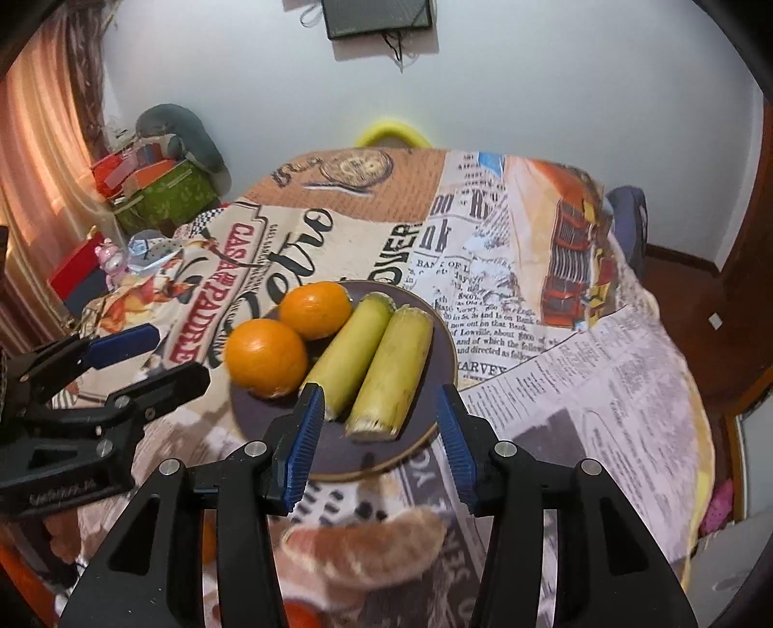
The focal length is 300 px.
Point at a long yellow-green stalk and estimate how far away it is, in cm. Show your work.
Pixel: (387, 391)
Edge pixels: (370, 367), (417, 386)
Size in pixels = √((417 − 370)² + (386 − 367)²) = 51 px
Actual size ≈ 3.6 cm
Distance from the camera = focal length × actual size ÷ size in pixels = 300 × 3.6 ÷ 51 = 21.2 cm
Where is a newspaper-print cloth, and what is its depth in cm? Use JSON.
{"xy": [570, 363], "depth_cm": 22.6}
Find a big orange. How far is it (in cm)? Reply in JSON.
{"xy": [266, 361], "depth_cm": 20.5}
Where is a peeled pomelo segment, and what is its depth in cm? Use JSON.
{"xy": [366, 557], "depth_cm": 13.8}
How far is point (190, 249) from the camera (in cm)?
36.5
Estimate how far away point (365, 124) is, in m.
1.08
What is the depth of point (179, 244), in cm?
63.2
